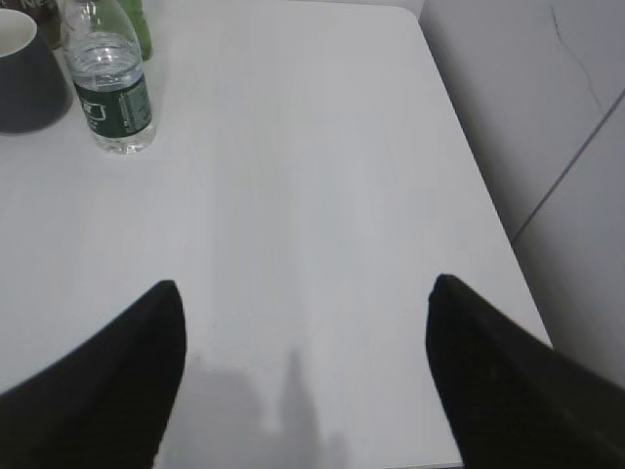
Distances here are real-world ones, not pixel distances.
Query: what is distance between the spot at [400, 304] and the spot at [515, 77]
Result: Going straight from the spot at [400, 304] to the spot at [515, 77] covers 257 mm.
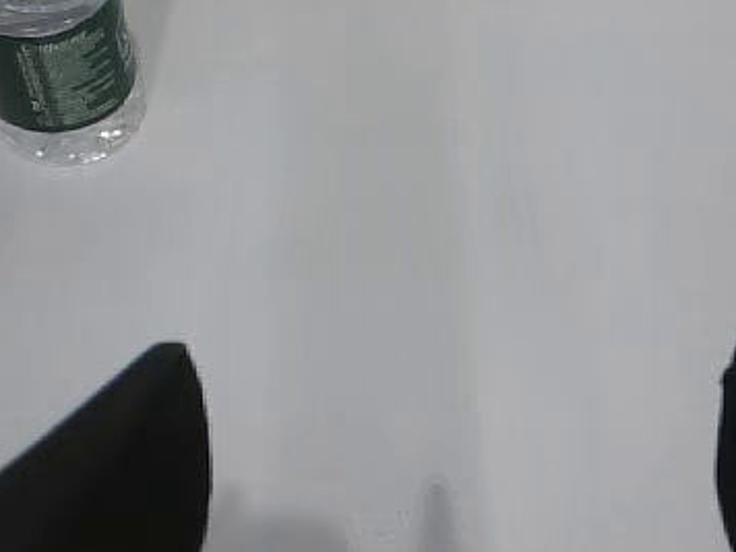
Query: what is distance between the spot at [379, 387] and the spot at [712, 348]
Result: Going straight from the spot at [379, 387] to the spot at [712, 348] covers 127 mm.
